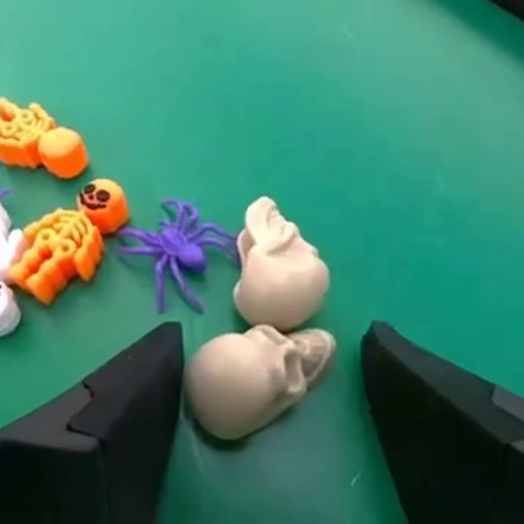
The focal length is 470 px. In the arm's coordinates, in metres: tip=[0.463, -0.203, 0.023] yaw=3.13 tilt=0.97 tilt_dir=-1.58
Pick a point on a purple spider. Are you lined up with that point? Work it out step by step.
Purple spider: at (179, 249)
Going straight down, the gripper lands at: (273, 343)
Offset right in the image ≈ -0.022 m
Offset up in the image ≈ 0.022 m
Image right, in the arm's axes = (cos(yaw), sin(yaw)) = (cos(3.13), sin(3.13)) = (-1.000, 0.012)
Image up, in the arm's axes = (-sin(yaw), cos(yaw)) = (-0.012, -1.000)
Move = offset right × image right + offset up × image up = -0.022 × (-1.000, 0.012) + 0.022 × (-0.012, -1.000) = (0.022, -0.022) m
New position = tip + move = (0.463, -0.203) + (0.022, -0.022) = (0.485, -0.225) m
Distance to move = √(0.022² + (-0.022)²) = 0.031 m
Lined up (within 0.02 m)? 0.031 ≥ 0.02, so no
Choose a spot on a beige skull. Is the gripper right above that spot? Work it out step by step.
Beige skull: at (252, 374)
Going straight down, the gripper lands at: (273, 343)
Offset right in the image ≈ -0.005 m
Offset up in the image ≈ -0.014 m
Image right, in the arm's axes = (cos(yaw), sin(yaw)) = (cos(3.13), sin(3.13)) = (-1.000, 0.012)
Image up, in the arm's axes = (-sin(yaw), cos(yaw)) = (-0.012, -1.000)
Move = offset right × image right + offset up × image up = -0.005 × (-1.000, 0.012) + (-0.014) × (-0.012, -1.000) = (0.005, 0.014) m
New position = tip + move = (0.463, -0.203) + (0.005, 0.014) = (0.468, -0.189) m
Distance to move = √(0.005² + 0.014²) = 0.015 m
Lined up (within 0.02 m)? 0.015 < 0.02, so yes
